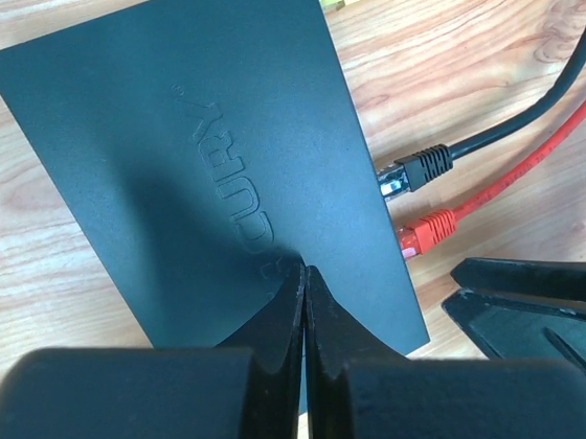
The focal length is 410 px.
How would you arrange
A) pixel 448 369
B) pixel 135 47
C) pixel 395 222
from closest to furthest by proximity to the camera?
pixel 448 369
pixel 135 47
pixel 395 222

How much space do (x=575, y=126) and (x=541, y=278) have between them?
78mm

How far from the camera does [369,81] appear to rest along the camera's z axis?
168 mm

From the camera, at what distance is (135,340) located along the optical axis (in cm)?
16.5

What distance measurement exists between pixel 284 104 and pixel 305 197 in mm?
33

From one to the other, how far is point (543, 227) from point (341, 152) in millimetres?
136

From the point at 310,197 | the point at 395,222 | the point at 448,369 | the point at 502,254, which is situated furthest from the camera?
the point at 502,254

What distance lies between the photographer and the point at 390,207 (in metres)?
0.18

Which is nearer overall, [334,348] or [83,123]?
[334,348]

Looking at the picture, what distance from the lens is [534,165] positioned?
190 millimetres

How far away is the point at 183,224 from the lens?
13.5 centimetres

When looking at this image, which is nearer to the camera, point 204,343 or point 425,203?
point 204,343

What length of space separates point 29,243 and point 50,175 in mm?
41

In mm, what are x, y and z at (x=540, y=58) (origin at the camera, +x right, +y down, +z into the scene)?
(117, -77, 188)

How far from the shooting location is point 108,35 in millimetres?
118

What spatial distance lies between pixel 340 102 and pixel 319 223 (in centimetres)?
4.3

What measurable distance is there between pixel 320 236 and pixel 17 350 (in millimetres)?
121

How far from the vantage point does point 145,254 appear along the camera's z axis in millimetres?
134

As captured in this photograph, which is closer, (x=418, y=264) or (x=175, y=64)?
(x=175, y=64)

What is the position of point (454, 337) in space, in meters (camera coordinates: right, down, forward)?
(0.085, 0.062, 0.210)

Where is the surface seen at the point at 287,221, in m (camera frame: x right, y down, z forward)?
(-0.002, 0.001, 0.145)

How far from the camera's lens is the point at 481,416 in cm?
2.9

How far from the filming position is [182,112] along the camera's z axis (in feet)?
0.42
